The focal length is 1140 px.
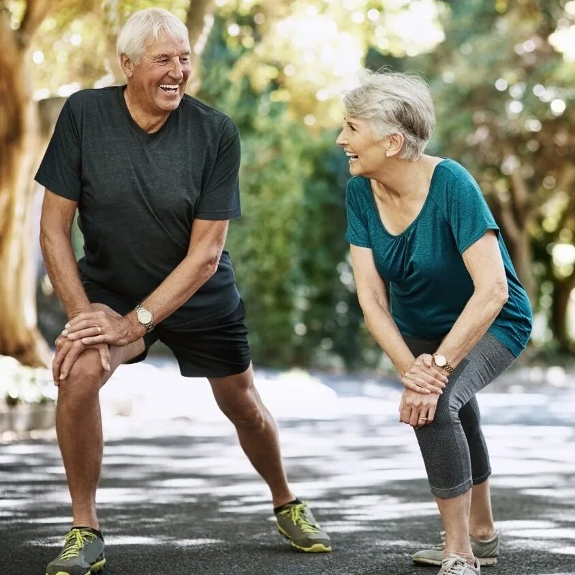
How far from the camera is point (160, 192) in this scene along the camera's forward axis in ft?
15.1

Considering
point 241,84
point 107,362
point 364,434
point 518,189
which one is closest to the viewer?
point 107,362

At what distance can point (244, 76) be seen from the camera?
801 inches

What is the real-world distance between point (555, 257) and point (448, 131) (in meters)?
10.1

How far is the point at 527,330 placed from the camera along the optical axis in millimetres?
4582

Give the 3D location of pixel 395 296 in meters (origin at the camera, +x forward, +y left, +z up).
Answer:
(4.76, -0.45, -0.04)

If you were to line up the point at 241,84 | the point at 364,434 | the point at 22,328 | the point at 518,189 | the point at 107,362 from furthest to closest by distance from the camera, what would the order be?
the point at 518,189
the point at 241,84
the point at 22,328
the point at 364,434
the point at 107,362

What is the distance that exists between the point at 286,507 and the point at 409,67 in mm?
19040

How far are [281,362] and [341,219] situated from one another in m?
2.99

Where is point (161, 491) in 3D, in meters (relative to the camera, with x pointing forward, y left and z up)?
(7.11, 0.79, -1.27)

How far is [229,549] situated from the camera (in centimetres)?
512

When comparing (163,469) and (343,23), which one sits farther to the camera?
(343,23)

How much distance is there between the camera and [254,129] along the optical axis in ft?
67.1

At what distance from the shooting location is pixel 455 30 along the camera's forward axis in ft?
76.2

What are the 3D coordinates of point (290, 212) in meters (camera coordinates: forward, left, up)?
(19.75, -0.05, 1.30)

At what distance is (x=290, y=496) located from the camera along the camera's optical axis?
5203 millimetres

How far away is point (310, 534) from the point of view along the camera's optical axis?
508 cm

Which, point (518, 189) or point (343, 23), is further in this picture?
point (518, 189)

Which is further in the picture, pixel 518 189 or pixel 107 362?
pixel 518 189

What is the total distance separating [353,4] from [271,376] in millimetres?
6508

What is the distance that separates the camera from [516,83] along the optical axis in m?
22.0

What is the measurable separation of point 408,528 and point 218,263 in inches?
70.2

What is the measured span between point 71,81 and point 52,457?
701 cm
